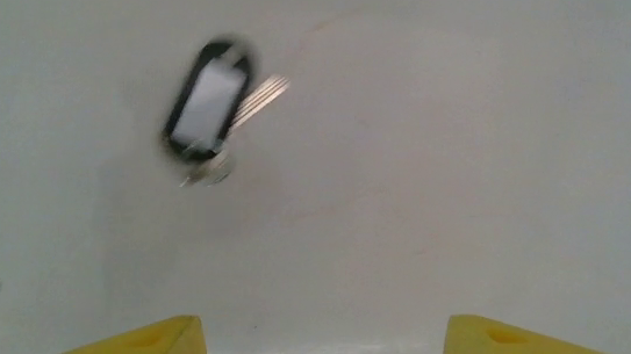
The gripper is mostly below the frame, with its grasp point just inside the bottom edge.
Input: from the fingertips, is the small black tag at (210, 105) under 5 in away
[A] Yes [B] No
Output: A
